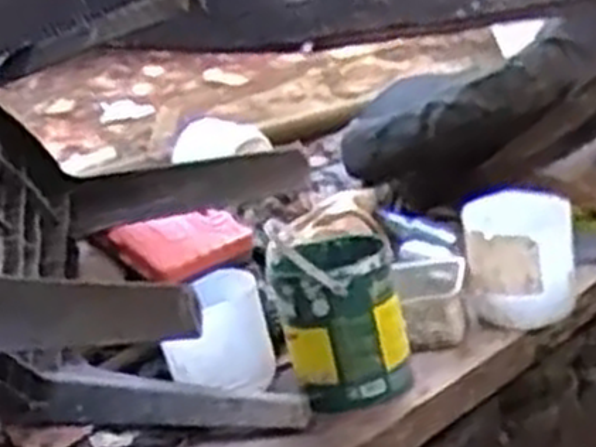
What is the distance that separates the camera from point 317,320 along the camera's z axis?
58.52 inches

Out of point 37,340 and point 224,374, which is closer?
point 37,340

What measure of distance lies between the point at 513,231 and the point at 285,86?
53.61 inches

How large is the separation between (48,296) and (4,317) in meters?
0.068

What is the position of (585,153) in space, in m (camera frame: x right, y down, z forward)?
(0.628, -0.154, 2.471)

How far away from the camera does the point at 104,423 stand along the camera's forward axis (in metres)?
1.530

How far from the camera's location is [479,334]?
1.694m

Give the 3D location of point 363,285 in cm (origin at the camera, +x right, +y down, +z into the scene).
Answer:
(8.6, 8.2, 147.9)

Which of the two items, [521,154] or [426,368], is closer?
[426,368]

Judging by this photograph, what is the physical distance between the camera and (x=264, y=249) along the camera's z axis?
1.825 meters

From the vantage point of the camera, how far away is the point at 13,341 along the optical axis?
1.279 m

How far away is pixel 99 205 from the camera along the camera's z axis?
1.739 metres

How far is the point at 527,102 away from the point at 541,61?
7.2cm

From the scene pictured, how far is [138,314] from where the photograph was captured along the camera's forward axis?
47.96 inches

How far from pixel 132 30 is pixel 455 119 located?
0.724m

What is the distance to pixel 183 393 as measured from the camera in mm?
1544

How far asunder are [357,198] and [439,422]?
585 mm

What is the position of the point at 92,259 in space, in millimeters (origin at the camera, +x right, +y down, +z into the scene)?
(-332, 59, 1767)

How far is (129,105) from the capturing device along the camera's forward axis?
2.862m

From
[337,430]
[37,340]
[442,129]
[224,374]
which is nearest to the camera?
[37,340]

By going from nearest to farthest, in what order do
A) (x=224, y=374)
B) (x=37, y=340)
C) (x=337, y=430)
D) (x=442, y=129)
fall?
1. (x=37, y=340)
2. (x=337, y=430)
3. (x=224, y=374)
4. (x=442, y=129)

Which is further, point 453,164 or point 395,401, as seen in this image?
point 453,164

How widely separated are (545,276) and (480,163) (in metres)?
0.546
